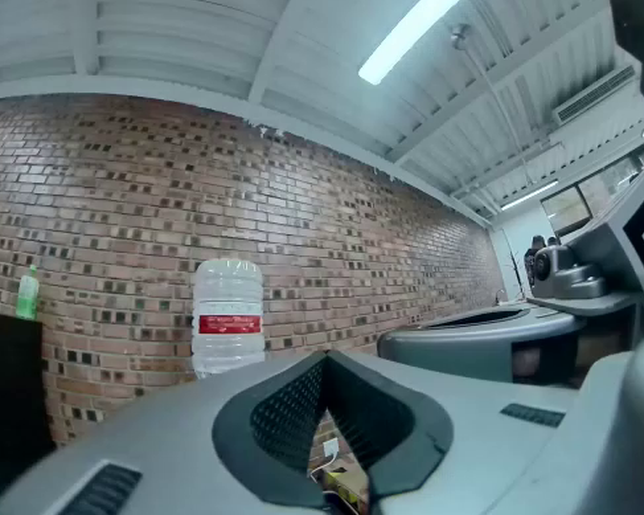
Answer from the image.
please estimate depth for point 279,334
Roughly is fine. 0.91 m.
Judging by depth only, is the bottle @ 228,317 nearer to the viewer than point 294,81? Yes.
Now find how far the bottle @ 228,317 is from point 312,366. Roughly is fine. 0.57 m.
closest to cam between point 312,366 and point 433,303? Point 312,366.
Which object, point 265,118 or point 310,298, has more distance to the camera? Point 265,118.
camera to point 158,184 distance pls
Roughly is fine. 0.86 m.
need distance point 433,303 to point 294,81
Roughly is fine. 2.24 m.
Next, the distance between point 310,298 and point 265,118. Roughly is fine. 1.48 m.
